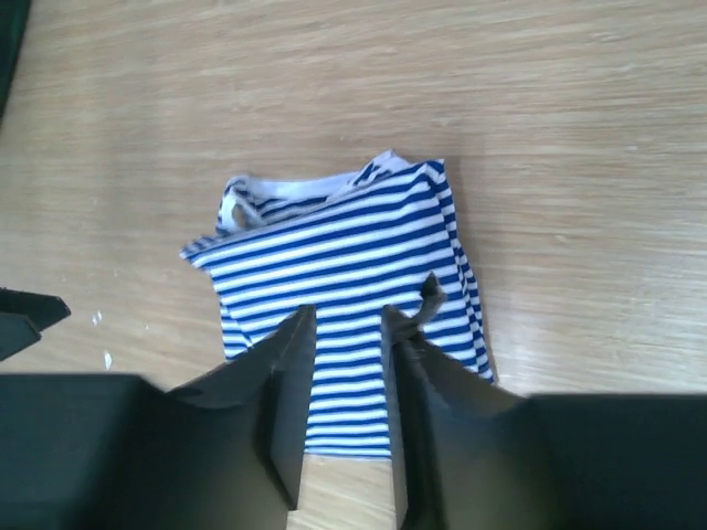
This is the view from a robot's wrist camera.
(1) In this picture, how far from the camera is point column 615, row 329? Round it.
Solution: 9 inches from the camera.
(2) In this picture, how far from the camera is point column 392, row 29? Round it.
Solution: 11 inches from the camera.
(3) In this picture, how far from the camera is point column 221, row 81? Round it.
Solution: 13 inches from the camera.
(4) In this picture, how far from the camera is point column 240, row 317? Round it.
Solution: 12 inches from the camera.
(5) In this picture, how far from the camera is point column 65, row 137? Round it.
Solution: 16 inches from the camera.
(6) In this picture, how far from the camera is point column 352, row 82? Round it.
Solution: 11 inches from the camera.
